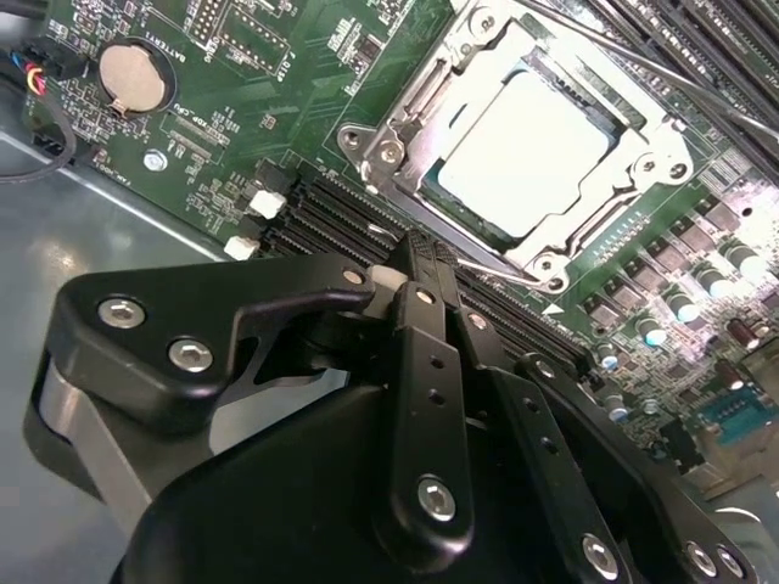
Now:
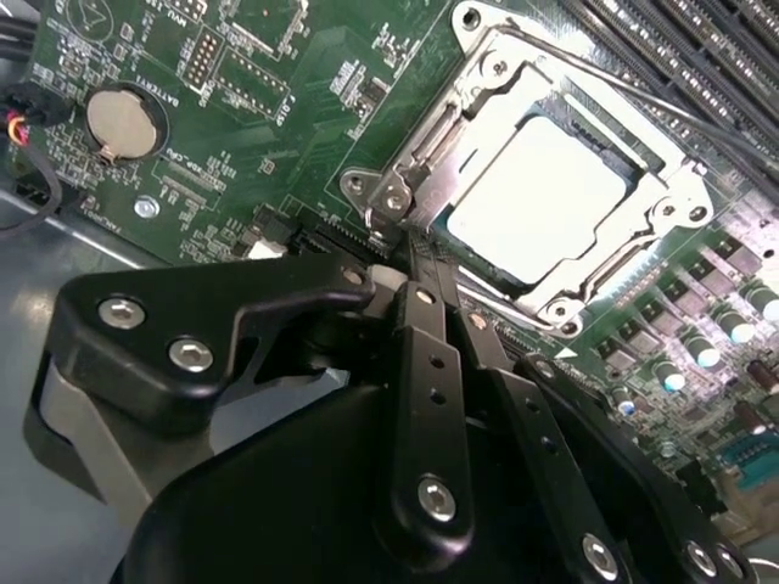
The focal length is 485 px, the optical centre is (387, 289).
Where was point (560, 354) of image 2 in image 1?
[547, 310]
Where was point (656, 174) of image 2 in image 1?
[638, 131]
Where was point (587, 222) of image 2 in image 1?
[570, 177]
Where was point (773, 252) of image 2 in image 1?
[751, 210]
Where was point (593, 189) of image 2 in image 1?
[576, 145]
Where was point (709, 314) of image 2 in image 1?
[689, 271]
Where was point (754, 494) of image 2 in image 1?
[731, 449]
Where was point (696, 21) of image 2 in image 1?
out of view
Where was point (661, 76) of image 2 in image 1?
[642, 33]
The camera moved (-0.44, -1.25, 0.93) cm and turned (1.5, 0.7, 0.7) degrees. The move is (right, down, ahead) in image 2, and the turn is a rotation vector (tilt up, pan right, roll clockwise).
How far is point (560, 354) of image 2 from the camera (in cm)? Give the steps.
Same point in image 1: (547, 310)
Lens distortion: small
Corrected for the turn = (547, 310) rotated by (-1.5, -0.7, -0.7) degrees = (541, 321)
Shift in y = 321 - 354 = -33 px
Pixels from centre = 321 - 289 = 32 px
Depth = (focal length * move down - pixels from centre * move ahead) / shift = (485 * (-1.25) - 32 * 0.93) / (-33) = (-606.25 - 29.76) / (-33) = -636.01 / (-33) = 19.3 cm
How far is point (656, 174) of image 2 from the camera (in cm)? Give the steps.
Same point in image 1: (638, 131)
Lens distortion: small
Corrected for the turn = (638, 131) rotated by (-1.5, -0.7, -0.7) degrees = (627, 143)
Shift in y = 143 - 174 = -31 px
Pixels from centre = 143 - 289 = -146 px
Depth = (focal length * move down - pixels from centre * move ahead) / shift = (485 * (-1.25) - (-146) * 0.93) / (-31) = (-606.25 - (-135.78)) / (-31) = -470.47 / (-31) = 15.2 cm
